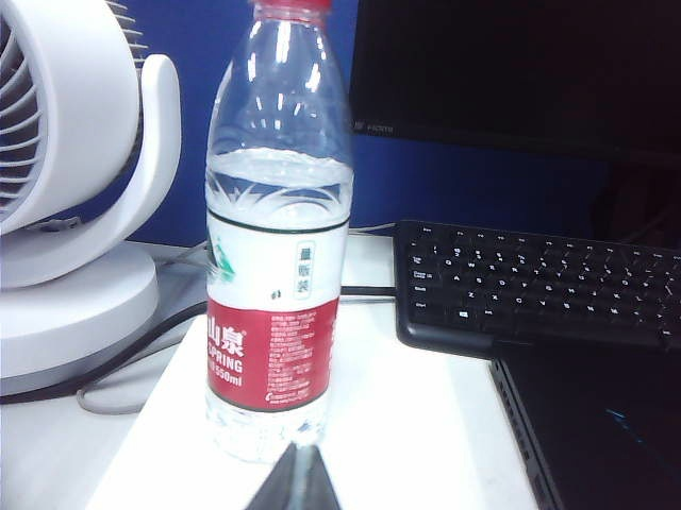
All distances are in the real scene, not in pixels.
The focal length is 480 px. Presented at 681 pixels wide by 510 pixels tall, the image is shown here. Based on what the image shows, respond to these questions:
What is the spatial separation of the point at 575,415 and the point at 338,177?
0.662 ft

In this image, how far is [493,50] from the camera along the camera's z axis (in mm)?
378

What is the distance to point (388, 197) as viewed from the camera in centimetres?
57.3

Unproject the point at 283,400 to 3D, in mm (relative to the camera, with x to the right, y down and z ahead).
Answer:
(-31, 67, 225)

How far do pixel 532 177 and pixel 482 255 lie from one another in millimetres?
184

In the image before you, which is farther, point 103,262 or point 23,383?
point 103,262

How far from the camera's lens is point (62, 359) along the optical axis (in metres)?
0.324

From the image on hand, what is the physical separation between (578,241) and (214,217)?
1.192 ft

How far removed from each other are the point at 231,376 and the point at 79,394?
6.73 inches

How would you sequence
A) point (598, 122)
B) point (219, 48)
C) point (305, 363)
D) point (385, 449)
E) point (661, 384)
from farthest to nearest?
point (219, 48), point (598, 122), point (661, 384), point (385, 449), point (305, 363)

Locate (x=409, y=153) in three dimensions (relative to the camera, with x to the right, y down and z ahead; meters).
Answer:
(0.068, -0.117, 0.548)

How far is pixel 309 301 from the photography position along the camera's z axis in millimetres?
208

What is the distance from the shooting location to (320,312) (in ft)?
0.705

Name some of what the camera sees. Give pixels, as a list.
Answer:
- water bottle (278, 233)
- white fan (76, 190)

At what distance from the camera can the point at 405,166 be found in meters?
0.555

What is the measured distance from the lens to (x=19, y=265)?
0.337 m

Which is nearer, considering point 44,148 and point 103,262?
point 44,148

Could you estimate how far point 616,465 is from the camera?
24.9 centimetres
